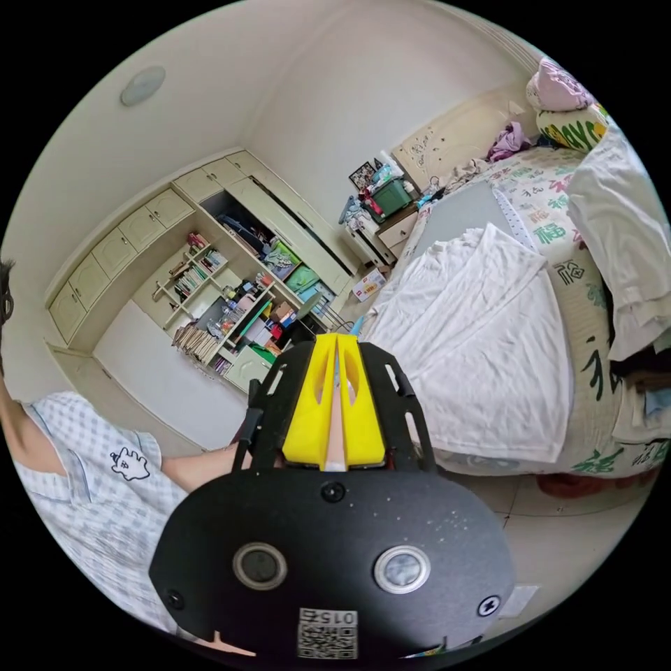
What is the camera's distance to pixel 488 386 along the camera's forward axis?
0.27 meters

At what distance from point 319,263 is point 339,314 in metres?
0.83

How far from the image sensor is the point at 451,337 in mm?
410

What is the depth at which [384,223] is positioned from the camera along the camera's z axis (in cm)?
211.2

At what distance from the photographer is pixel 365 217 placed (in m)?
2.13

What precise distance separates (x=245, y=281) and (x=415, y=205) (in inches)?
93.05

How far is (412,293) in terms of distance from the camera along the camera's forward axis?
0.67m

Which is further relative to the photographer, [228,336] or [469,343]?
[228,336]

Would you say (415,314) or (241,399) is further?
(241,399)

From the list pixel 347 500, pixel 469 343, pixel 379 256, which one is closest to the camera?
pixel 347 500

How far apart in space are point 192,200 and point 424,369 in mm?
2952

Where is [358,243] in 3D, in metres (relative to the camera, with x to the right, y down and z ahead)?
(0.292, -1.255, 2.395)

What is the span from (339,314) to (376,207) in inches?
59.89

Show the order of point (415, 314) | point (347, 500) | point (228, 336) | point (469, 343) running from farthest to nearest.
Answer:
point (228, 336), point (415, 314), point (469, 343), point (347, 500)

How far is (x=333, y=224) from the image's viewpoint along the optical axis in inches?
112.30

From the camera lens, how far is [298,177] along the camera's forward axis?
2.38 m

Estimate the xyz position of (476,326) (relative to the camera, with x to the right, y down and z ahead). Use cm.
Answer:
(31.0, -2.8, 37.2)

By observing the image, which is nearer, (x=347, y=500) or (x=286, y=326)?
(x=347, y=500)

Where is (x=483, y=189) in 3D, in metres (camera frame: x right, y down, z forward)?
(0.936, -0.952, 0.818)

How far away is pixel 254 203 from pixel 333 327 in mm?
2101

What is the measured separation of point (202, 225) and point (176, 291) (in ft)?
3.10

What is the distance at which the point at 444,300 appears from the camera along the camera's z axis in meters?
0.51

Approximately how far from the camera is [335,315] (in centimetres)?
278.7
